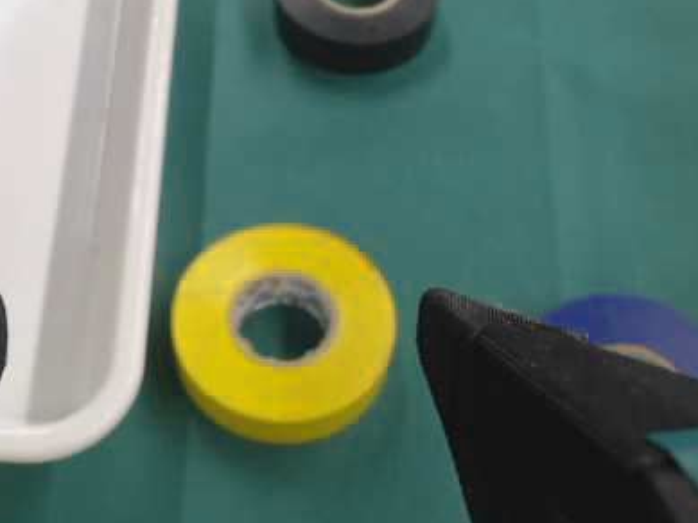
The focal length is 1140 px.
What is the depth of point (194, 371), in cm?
37.2
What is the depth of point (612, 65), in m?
0.459
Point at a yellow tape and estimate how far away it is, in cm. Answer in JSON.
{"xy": [305, 398], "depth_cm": 36.7}
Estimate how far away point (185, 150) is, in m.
0.441
